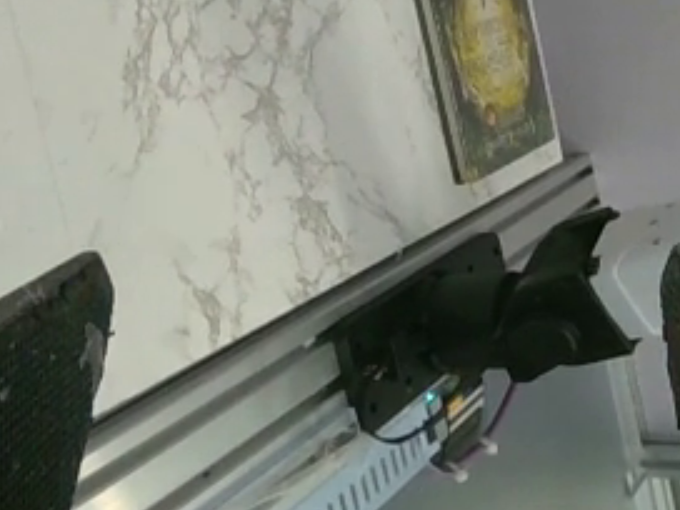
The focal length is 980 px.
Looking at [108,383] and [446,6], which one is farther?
[446,6]

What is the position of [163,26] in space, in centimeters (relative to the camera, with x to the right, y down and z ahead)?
(-9.0, -11.7, 49.7)

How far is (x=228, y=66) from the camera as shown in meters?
0.532

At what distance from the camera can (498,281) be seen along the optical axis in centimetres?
61.2

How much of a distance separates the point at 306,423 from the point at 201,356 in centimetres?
8.9

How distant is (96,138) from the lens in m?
0.462

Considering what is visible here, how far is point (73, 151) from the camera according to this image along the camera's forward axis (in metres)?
0.452

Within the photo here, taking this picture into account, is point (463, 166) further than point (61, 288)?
Yes

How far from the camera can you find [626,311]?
536mm

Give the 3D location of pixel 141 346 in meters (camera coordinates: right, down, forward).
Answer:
(-0.094, 0.042, 0.480)

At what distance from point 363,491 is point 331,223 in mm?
161

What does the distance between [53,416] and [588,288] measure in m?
0.449

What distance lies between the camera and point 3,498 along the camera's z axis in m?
0.113

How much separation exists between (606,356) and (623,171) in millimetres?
364

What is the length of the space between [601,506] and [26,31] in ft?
2.124

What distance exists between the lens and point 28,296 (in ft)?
0.413

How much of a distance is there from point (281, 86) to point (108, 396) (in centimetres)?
20.4

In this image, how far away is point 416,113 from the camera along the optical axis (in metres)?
0.675

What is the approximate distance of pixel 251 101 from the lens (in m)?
0.546

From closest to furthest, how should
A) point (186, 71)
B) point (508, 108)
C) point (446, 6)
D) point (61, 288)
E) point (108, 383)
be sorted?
1. point (61, 288)
2. point (108, 383)
3. point (186, 71)
4. point (446, 6)
5. point (508, 108)

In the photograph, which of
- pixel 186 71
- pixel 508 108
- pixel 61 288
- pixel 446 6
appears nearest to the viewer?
pixel 61 288

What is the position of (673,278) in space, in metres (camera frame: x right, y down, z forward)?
(0.048, 0.003, 0.140)

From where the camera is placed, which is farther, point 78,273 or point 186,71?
point 186,71
